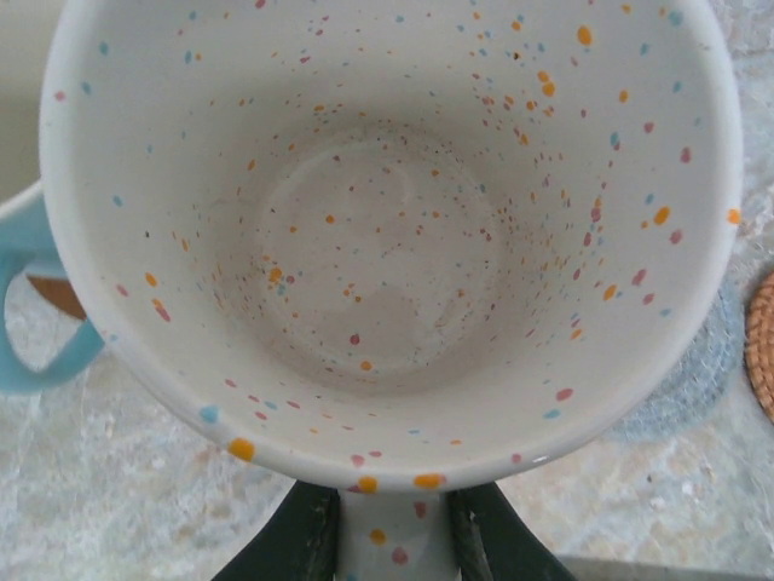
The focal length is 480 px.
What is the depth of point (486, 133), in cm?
12.2
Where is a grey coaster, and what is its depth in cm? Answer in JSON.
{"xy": [694, 386], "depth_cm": 21.8}
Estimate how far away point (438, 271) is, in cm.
14.7
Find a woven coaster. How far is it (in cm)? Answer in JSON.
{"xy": [758, 354], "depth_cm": 22.3}
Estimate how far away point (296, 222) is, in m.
0.146
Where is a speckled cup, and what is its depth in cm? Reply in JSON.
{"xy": [399, 242], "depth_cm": 14.8}
